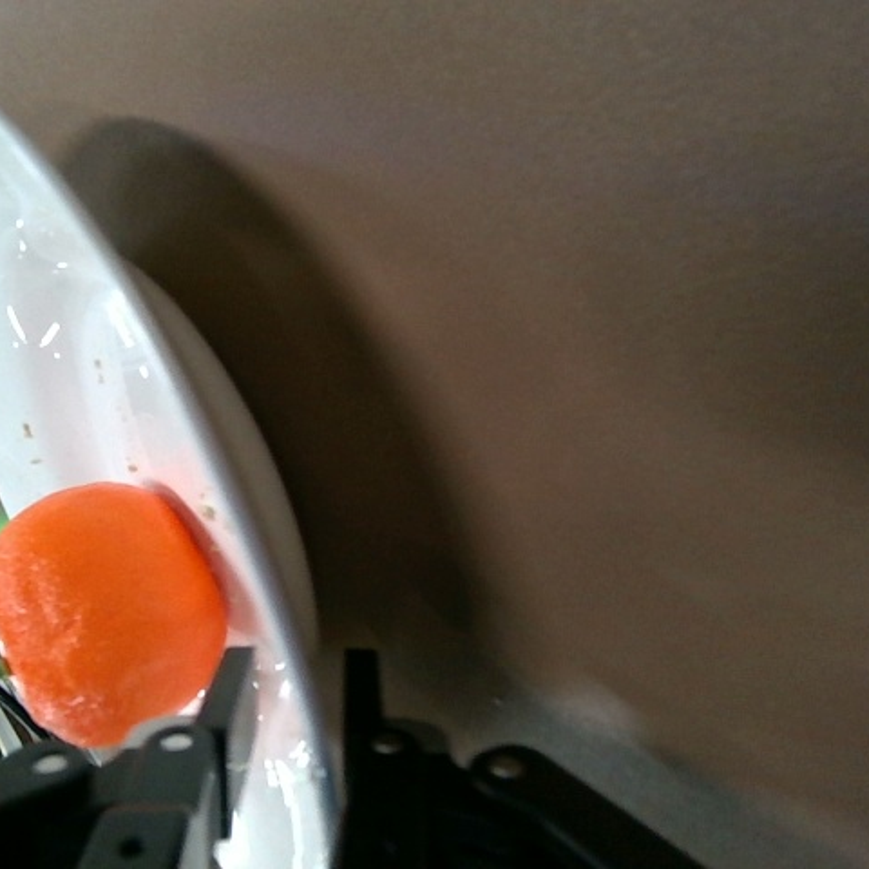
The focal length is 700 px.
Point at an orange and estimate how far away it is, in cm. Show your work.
Location: (102, 596)
Edges: (6, 657), (204, 559)
Apparent size = √((204 − 6)² + (657 − 559)²) = 221 px
True size ≈ 5.6 cm
Distance = focal length × true size ÷ apparent size = 700 × 5.6 ÷ 221 = 17.7 cm
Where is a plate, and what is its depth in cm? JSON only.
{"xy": [85, 381], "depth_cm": 22.1}
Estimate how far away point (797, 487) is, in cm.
7.6
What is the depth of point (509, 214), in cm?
9.1
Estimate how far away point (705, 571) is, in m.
0.089
